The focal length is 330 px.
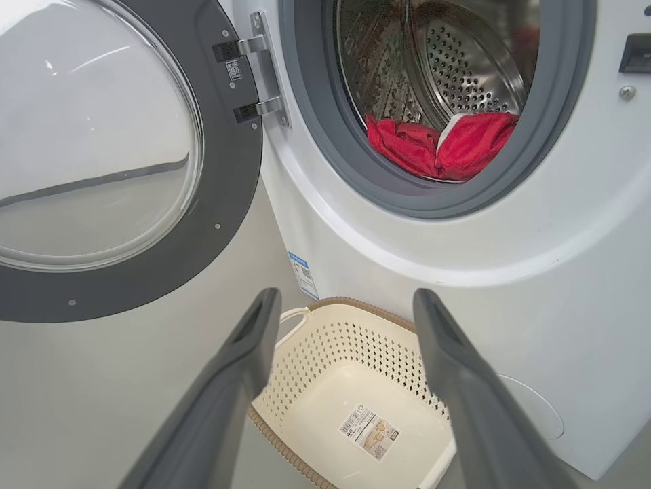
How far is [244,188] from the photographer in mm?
489

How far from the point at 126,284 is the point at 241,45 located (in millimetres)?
345

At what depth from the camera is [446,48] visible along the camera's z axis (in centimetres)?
54.9

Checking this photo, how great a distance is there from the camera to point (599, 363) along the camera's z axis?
271 mm

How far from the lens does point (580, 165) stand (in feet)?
0.746

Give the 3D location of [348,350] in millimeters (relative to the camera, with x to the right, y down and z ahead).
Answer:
(39, 181, 556)

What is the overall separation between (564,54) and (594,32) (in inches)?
0.72

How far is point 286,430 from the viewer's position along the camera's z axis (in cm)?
47.7

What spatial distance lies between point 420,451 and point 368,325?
17.7cm

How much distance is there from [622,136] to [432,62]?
0.433m

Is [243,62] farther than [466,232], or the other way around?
[243,62]

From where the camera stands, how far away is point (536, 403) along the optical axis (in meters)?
0.354

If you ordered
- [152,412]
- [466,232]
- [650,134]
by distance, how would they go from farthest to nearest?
[152,412], [466,232], [650,134]

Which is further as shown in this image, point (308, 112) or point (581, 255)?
point (308, 112)

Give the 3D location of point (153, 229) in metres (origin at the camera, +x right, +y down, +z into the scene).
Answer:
(-0.234, -0.019, 0.454)

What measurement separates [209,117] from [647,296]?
465 millimetres

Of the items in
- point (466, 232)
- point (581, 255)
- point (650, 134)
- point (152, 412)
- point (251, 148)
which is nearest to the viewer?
point (650, 134)

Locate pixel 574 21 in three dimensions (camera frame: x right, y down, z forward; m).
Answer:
(0.151, -0.136, 0.189)

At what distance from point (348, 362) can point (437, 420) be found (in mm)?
166

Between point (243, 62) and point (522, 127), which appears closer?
point (522, 127)

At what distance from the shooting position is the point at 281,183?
1.738ft

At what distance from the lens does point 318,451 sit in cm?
45.3

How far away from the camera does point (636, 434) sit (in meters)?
0.274
